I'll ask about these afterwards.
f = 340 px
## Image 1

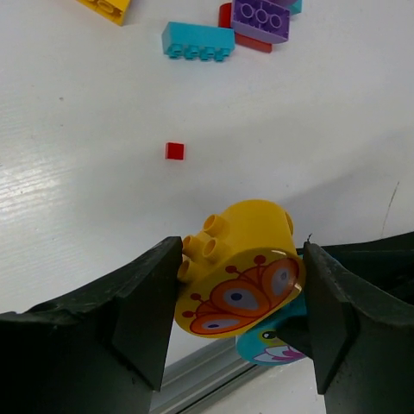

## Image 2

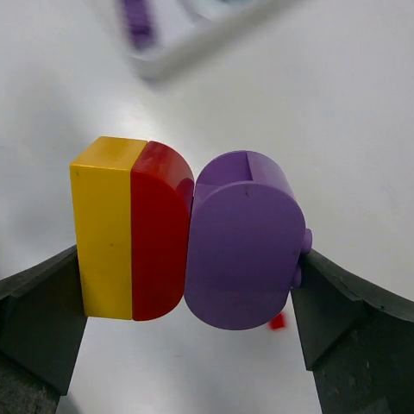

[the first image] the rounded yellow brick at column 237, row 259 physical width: 0.046 m
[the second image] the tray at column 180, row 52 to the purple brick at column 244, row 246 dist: 0.300 m
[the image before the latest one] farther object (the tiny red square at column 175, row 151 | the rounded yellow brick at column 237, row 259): the tiny red square
